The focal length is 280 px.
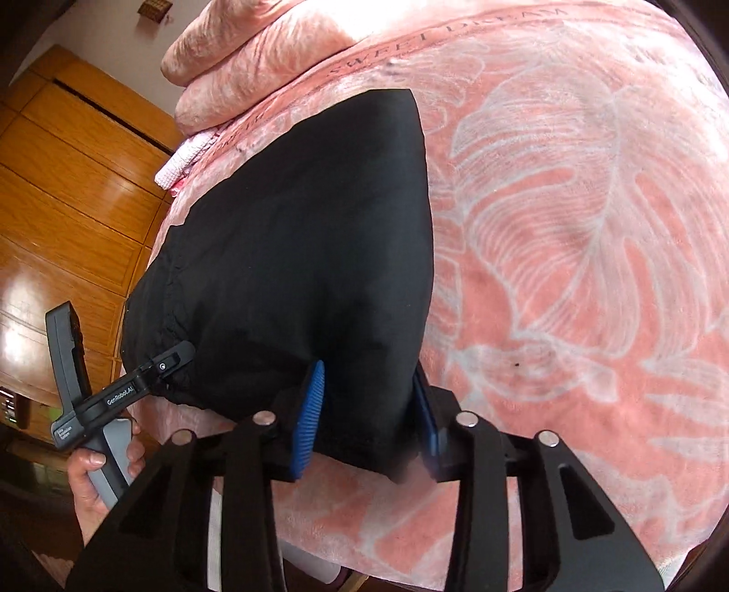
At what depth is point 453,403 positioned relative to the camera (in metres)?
0.087

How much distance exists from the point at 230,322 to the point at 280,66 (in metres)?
0.605

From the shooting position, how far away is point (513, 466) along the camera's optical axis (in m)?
0.063

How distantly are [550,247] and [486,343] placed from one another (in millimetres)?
60

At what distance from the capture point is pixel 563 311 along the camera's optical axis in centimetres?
10.6

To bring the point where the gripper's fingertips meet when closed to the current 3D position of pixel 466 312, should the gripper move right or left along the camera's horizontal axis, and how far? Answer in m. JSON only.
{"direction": "right", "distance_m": 0.049}

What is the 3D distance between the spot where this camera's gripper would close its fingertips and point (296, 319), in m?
0.044

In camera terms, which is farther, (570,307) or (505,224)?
(505,224)

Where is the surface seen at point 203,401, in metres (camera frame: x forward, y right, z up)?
(0.192, -0.135, -0.085)

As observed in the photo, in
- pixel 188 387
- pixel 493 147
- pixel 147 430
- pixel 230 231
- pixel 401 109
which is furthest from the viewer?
pixel 147 430

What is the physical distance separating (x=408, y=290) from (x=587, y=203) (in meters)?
0.114

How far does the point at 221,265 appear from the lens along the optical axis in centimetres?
17.6

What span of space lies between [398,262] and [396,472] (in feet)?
0.312

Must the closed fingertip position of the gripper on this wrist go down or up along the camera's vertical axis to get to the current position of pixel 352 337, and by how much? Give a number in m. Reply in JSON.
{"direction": "up", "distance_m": 0.021}

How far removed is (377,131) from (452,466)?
0.145 meters

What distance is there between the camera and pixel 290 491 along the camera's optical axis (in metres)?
0.144

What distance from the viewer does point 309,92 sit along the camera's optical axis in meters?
0.361

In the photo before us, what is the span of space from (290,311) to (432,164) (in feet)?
0.456

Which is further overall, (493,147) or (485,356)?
(493,147)

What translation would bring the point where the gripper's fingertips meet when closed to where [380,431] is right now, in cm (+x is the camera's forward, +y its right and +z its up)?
(-2.5, 0.4, -1.6)

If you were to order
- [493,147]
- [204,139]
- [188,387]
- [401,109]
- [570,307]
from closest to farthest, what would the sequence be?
[570,307] < [401,109] < [493,147] < [188,387] < [204,139]

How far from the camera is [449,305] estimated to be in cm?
14.1

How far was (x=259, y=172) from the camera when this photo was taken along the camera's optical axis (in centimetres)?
17.4

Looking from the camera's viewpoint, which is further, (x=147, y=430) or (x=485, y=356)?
(x=147, y=430)

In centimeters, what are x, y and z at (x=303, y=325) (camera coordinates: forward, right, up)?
(12.8, -2.9, -1.2)

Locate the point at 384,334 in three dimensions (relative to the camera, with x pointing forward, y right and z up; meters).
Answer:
(0.107, 0.007, -0.013)

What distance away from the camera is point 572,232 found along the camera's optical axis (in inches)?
4.43
